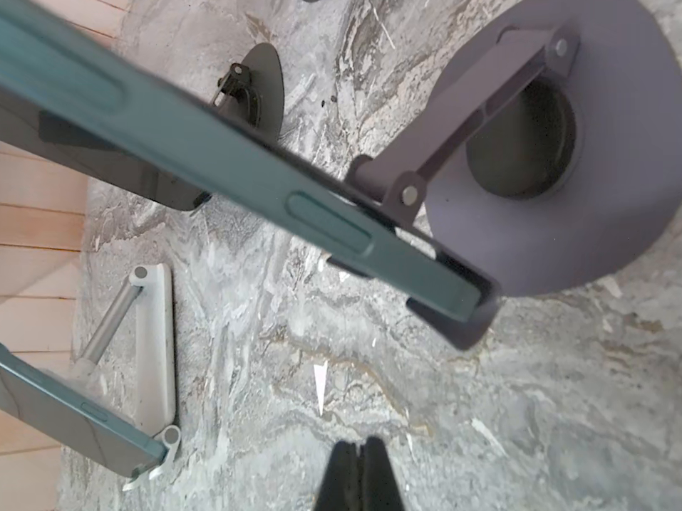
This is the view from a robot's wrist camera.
**Question:** Taking depth into account, what's the distance between point (x=554, y=466) and point (x=613, y=347)? Measure in millimeters. No need to be exact.
**Answer:** My estimate is 33 millimeters.

**Question:** Taking depth into account, what's the distance between point (x=317, y=423) and point (x=453, y=394)? Measure in millimeters. No need to be exact.
**Answer:** My estimate is 75 millimeters.

**Question:** Taking depth into account, what's the distance between point (x=337, y=220) and point (x=99, y=379)? Measure in millimeters. No need to be exact.
**Answer:** My estimate is 519 millimeters.

**Question:** What distance is point (x=99, y=379) from the camera at? Measure in millimeters. No need to be exact.
**Answer:** 512 millimeters from the camera.

**Question:** Does point (x=453, y=394) sit beyond the 86 millimeters mark from the camera? Write 1 for yes and 0 for no.
**Answer:** 1

**Question:** depth of point (x=317, y=423)
Measure in millimeters. No need to be exact.
**Answer:** Around 210 millimeters.

**Question:** Depth estimate for point (x=613, y=347), please. Measure in millimeters. No need to be exact.
**Answer:** Looks like 117 millimeters.

**Question:** Looking at this photo, what's the depth of point (x=72, y=52)? Measure in millimeters. No need to be exact.
**Answer:** I'd estimate 45 millimeters.

